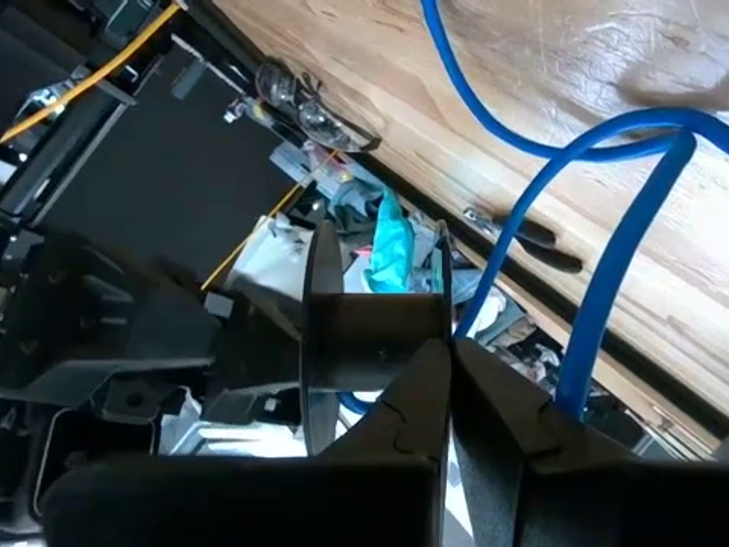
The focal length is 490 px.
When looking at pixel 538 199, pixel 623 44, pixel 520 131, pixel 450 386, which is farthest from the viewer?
pixel 538 199

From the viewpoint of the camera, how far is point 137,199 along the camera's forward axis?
3.03m

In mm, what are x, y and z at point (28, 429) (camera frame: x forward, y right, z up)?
(207, -134, -63)

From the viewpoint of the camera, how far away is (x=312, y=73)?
0.47 metres

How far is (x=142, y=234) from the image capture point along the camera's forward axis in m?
3.17

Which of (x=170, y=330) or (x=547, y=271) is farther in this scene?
(x=547, y=271)

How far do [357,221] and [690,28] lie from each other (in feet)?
4.84

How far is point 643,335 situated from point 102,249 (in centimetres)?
37.6

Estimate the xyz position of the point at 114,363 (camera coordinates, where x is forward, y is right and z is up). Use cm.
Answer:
(16.8, -8.1, -3.0)

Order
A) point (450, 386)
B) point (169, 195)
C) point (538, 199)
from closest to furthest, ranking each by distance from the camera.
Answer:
point (450, 386) < point (538, 199) < point (169, 195)

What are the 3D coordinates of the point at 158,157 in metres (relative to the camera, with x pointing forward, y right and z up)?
(2.936, -1.176, 0.668)

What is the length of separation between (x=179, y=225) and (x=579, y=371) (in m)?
3.40

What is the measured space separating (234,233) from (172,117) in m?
0.86

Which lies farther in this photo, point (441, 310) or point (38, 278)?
point (38, 278)

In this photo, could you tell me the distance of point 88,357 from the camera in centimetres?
17.2

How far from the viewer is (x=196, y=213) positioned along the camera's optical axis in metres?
3.24

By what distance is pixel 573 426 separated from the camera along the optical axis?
62 millimetres

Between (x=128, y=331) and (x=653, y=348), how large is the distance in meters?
0.40

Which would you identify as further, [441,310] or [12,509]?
[12,509]

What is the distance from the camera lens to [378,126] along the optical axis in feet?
1.48

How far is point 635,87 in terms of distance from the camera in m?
0.11

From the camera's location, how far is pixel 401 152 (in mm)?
489

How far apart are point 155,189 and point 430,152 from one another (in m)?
2.98
